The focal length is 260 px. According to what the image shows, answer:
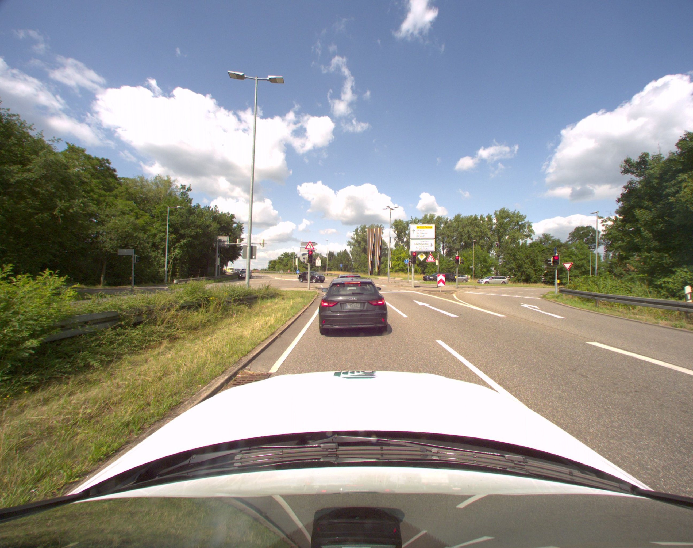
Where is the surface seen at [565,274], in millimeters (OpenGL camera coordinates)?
(57225, -455, -69252)

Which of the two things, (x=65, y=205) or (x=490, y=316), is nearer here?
(x=490, y=316)

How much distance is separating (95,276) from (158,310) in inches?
1021

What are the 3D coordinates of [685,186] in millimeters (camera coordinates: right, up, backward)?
(17926, 4538, -13906)

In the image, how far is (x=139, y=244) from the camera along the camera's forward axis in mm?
23720

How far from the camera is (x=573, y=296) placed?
607 inches

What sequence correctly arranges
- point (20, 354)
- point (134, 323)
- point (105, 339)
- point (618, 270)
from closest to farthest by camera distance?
point (20, 354), point (105, 339), point (134, 323), point (618, 270)

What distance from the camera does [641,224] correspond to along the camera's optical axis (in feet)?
61.2

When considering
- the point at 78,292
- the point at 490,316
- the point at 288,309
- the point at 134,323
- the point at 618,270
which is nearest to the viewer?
the point at 78,292

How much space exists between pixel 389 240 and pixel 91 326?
3333 centimetres

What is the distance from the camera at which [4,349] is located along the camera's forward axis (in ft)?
9.11

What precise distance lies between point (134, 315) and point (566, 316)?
12765 millimetres

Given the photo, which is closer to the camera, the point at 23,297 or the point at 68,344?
the point at 23,297

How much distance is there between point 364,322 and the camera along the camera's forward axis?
20.1 feet

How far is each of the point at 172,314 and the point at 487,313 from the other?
9.65 metres

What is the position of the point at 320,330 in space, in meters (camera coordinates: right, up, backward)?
(-0.73, -1.34, -6.11)

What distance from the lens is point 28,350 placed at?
3.03 m

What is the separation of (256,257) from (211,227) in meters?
36.3

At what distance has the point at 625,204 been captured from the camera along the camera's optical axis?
831 inches

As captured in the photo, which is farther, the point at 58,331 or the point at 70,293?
the point at 70,293

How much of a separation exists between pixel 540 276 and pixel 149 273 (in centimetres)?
8783

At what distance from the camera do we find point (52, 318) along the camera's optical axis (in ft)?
10.2

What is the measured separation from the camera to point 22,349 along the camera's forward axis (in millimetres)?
3041
